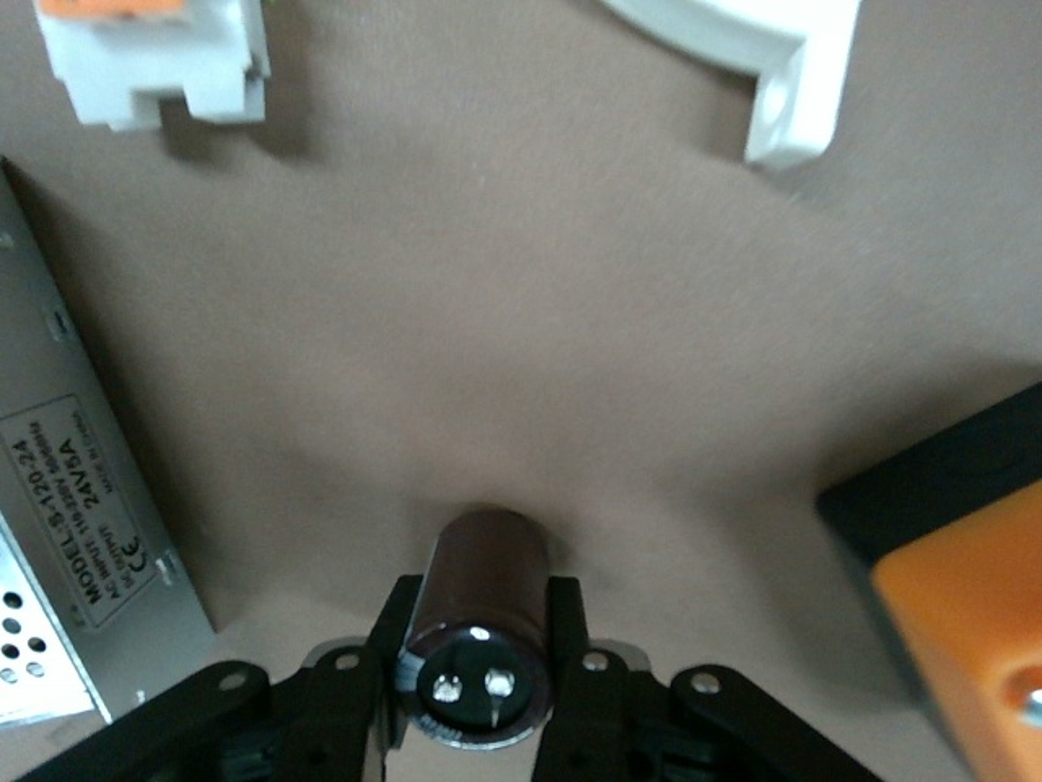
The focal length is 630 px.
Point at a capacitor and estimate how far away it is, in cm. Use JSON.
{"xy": [472, 683], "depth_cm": 11.9}
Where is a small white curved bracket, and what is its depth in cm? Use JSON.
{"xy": [787, 41], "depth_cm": 10.7}
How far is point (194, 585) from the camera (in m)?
0.16
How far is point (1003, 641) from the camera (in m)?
0.10
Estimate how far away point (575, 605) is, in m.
0.14
